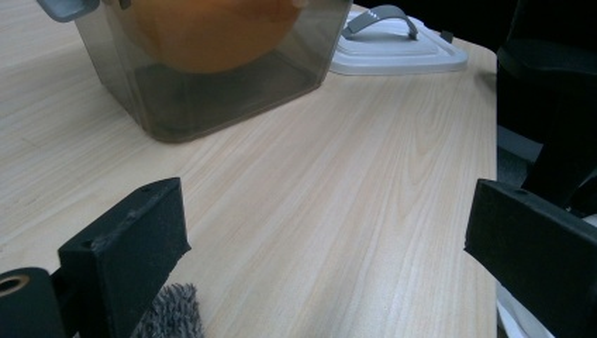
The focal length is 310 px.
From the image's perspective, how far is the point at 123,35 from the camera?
17.2 cm

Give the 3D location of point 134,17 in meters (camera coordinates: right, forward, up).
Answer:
(-0.088, 0.163, 0.081)

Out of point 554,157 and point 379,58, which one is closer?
point 379,58

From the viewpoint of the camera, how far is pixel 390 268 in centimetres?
19.4

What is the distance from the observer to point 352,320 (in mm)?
168

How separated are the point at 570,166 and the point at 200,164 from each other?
50.2cm

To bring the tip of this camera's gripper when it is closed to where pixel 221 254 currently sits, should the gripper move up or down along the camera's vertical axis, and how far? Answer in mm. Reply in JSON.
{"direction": "down", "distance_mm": 44}

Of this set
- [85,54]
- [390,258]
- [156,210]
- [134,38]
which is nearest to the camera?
[156,210]

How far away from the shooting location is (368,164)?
0.259m

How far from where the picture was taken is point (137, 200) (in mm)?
71

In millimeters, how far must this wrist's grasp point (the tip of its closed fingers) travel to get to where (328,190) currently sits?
119

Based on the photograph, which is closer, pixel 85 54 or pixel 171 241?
pixel 171 241

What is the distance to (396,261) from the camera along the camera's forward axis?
0.648ft

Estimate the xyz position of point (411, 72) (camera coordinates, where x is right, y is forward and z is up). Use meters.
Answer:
(0.145, 0.390, 0.124)

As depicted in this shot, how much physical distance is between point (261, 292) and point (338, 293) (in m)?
0.045

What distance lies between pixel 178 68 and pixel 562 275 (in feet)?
0.684

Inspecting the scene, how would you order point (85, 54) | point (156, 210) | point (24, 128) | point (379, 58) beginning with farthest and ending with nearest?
point (379, 58) > point (85, 54) > point (24, 128) > point (156, 210)

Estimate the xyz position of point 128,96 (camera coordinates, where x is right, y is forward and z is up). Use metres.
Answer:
(-0.122, 0.219, 0.052)

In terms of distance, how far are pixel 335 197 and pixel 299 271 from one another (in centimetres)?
6.6

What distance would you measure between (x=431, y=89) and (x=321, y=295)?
0.296 m

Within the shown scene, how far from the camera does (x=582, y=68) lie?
340mm

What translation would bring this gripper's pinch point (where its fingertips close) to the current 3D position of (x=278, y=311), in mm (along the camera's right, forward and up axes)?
(-21, 51, -70)

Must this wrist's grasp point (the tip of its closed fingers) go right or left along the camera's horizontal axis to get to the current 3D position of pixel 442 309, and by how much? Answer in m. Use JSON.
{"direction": "right", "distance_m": 0.076}

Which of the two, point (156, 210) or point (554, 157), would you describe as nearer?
point (156, 210)

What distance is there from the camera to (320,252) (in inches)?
7.62

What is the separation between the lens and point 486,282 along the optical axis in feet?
0.645

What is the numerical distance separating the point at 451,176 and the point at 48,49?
405 millimetres
